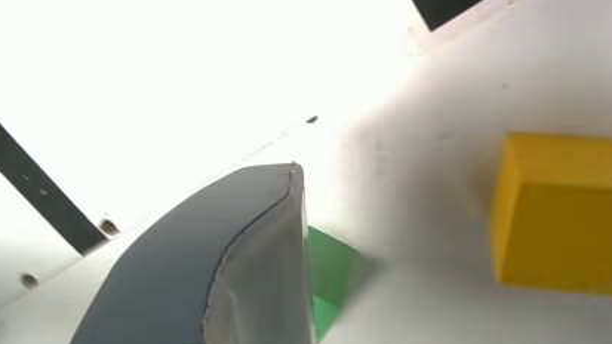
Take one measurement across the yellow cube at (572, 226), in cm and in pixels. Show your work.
Actual size ~ 5.3 cm
Endpoints: (566, 289), (583, 136)
Size in the image = sqrt((583 - 566)**2 + (289 - 136)**2) = 154 px
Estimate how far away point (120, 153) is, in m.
0.243
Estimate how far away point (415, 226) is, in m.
0.233
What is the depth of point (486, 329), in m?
0.253
